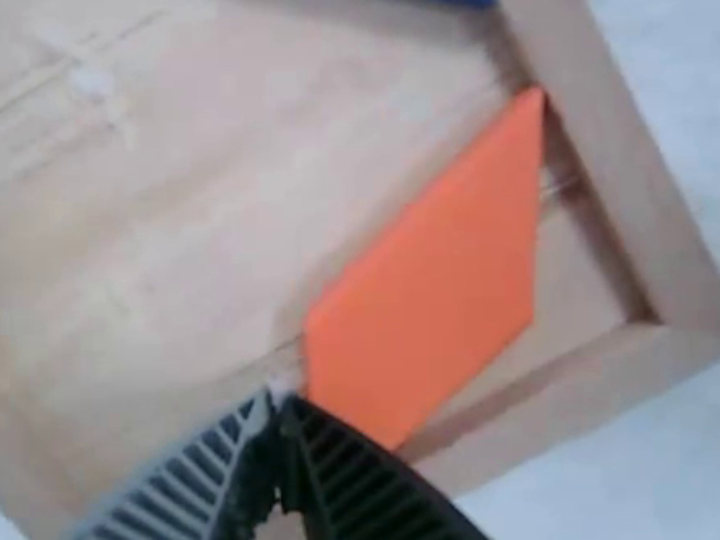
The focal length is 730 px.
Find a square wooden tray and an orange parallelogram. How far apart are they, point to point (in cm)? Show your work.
Square wooden tray: at (639, 200), depth ≈ 11.1 cm
Orange parallelogram: at (428, 293), depth ≈ 11.4 cm
Offset in the image plane ≈ 3.4 cm
Depth offset = 11.4 - 11.1 = 0.3 cm
Total distance = √(offset in the image plane² + depth offset²) = √(3.4² + 0.3²) = 3.4 cm
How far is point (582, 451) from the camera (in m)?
0.12
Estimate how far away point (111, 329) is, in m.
0.12
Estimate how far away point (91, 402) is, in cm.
12.6
